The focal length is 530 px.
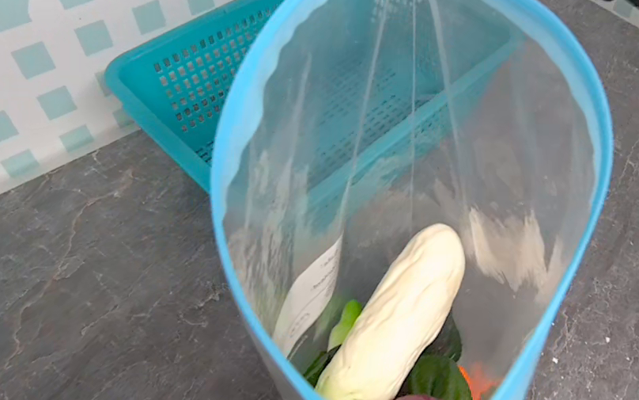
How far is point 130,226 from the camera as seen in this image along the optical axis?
1.812ft

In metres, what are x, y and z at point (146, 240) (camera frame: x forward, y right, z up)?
(0.540, -0.161, -0.036)

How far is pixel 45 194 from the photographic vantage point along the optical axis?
587mm

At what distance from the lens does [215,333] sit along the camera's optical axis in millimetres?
472

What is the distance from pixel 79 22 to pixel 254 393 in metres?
0.396

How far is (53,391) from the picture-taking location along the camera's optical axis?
0.454 metres

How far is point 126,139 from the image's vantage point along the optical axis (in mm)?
630

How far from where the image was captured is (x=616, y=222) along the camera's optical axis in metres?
0.501

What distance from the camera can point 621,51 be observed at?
26.36 inches

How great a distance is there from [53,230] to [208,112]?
0.622 feet

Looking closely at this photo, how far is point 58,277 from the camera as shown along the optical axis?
523mm

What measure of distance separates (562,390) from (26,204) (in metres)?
0.535

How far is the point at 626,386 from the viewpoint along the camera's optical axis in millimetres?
403

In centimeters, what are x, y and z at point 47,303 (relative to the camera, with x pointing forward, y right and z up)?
(50.6, -23.4, -8.5)

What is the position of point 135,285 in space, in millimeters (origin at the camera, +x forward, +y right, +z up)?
(509, -161, -72)
